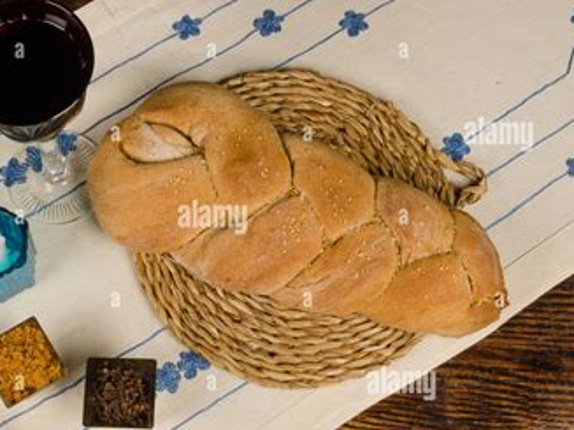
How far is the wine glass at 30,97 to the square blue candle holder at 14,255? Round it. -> 0.12 m
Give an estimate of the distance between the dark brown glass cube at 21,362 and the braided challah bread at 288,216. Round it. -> 0.20 m
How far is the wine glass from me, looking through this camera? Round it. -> 0.94 m
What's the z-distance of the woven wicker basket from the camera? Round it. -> 1.03 m
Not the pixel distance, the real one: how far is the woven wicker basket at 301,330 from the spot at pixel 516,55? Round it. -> 0.27 m
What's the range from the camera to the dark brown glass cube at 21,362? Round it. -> 1.00 m
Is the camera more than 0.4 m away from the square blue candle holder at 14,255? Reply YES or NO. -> YES
